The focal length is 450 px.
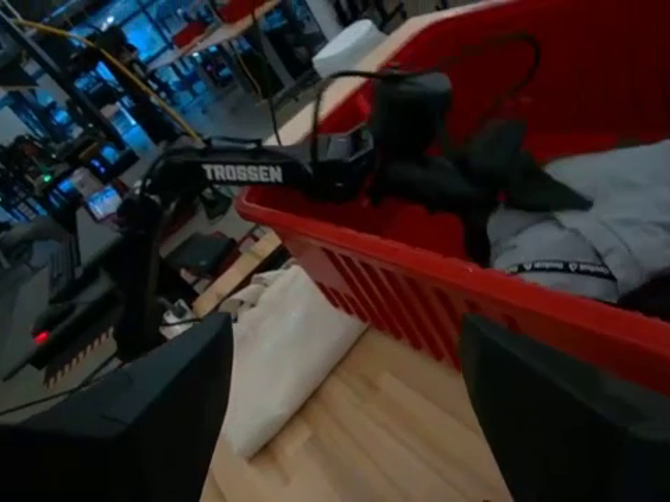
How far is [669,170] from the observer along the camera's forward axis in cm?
39.3

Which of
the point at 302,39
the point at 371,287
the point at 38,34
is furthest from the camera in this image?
the point at 302,39

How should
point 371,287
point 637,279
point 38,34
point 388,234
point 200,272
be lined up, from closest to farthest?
point 637,279
point 371,287
point 388,234
point 38,34
point 200,272

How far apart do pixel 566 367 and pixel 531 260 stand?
33.7cm

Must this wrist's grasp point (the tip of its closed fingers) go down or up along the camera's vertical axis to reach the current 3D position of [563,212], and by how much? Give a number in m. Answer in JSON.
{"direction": "up", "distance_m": 0.052}

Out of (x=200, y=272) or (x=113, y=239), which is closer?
(x=113, y=239)

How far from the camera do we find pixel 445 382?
0.530 m

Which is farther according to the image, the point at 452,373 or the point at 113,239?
the point at 113,239

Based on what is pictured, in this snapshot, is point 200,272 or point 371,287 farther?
point 200,272

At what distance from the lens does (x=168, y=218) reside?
0.530m

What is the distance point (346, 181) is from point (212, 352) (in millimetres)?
400

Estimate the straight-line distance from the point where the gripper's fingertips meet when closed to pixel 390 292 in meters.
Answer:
0.343

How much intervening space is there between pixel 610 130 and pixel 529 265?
351 mm

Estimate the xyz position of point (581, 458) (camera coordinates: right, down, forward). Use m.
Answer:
(0.036, 0.030, 0.069)

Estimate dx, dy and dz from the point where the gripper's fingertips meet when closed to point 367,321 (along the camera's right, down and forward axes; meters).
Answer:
(0.037, 0.070, 0.477)

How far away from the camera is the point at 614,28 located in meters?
0.538

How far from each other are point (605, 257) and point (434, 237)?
29.8cm

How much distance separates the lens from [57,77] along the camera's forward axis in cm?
92.2

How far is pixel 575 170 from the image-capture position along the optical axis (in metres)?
0.430

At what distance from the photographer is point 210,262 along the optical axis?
2284 mm

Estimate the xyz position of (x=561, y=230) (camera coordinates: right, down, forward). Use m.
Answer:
(0.190, -0.017, 0.396)

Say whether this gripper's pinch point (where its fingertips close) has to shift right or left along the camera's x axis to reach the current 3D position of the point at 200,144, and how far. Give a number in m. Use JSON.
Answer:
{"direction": "left", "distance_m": 0.157}

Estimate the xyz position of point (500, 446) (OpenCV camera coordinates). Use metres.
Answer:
(0.032, 0.038, 0.091)

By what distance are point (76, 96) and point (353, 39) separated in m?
2.049

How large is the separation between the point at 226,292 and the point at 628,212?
705mm

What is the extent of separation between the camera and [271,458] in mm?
568

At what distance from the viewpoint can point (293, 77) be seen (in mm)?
4420
